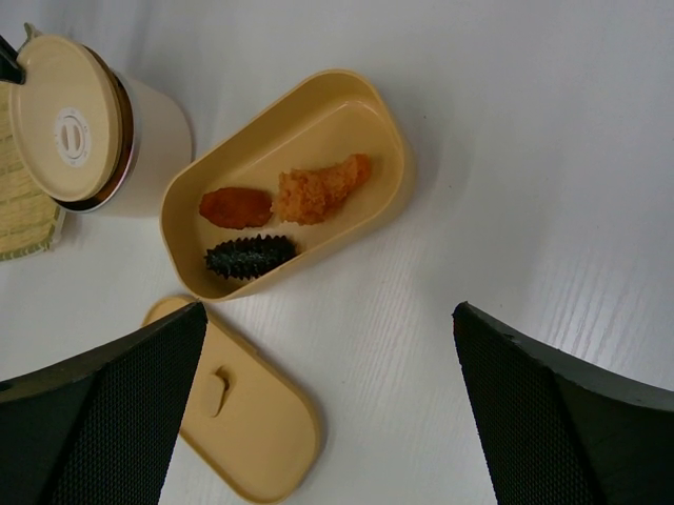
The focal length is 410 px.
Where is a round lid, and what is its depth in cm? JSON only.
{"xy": [64, 113], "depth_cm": 30.3}
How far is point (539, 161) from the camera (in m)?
0.248
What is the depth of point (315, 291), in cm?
30.6
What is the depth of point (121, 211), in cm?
32.7
